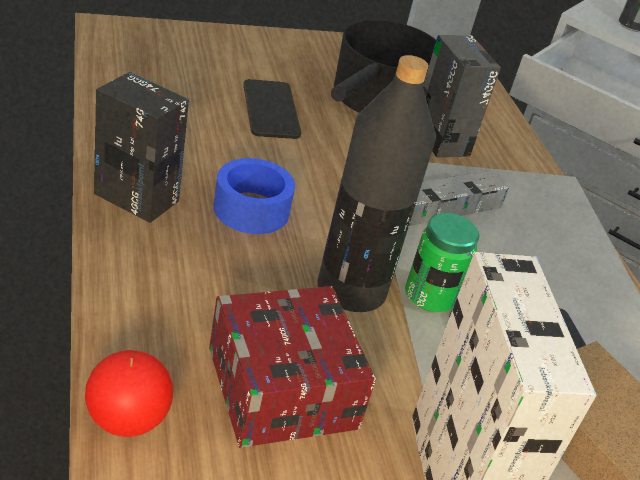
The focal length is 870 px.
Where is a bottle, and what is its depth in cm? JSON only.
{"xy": [379, 190], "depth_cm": 93.3}
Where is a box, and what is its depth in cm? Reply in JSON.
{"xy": [459, 196], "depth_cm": 120.4}
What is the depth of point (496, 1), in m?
3.514
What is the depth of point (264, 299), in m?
0.916
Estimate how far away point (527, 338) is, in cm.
70.6
